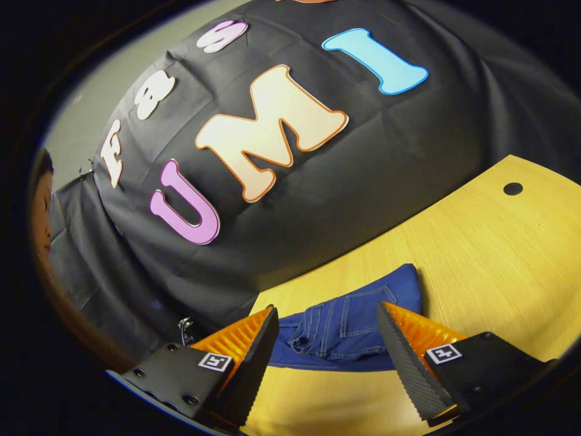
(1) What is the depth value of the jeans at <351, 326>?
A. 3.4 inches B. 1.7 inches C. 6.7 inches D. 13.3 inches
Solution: D
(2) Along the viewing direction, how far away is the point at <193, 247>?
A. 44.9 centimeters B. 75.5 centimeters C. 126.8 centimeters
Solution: B
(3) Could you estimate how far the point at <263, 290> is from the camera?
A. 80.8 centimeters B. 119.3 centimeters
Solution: A
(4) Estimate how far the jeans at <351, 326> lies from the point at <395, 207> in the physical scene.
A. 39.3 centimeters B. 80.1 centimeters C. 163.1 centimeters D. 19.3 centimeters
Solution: A
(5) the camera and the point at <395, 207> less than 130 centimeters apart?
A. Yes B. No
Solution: A
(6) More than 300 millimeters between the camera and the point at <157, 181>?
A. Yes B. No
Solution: A
